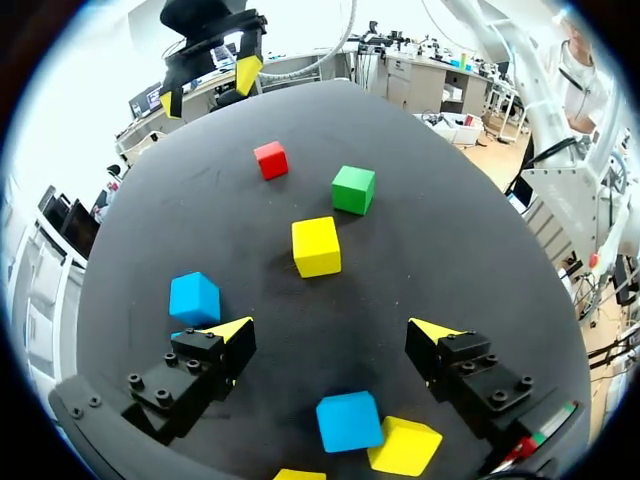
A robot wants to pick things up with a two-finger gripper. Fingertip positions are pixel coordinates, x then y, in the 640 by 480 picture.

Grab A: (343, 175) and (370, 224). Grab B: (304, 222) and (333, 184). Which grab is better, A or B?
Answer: A

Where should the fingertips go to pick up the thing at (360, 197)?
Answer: [[327, 190], [381, 204]]

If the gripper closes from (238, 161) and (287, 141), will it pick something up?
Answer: No

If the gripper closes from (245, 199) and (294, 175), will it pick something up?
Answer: No

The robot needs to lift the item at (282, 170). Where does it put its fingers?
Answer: [[252, 174], [293, 158]]

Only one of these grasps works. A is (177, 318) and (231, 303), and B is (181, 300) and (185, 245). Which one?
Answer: A

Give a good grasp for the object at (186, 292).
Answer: [[173, 327], [238, 312]]

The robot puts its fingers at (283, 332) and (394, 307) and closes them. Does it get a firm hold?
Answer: No

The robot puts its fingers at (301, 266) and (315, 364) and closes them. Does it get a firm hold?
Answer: No

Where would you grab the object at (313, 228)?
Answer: [[284, 259], [352, 248]]

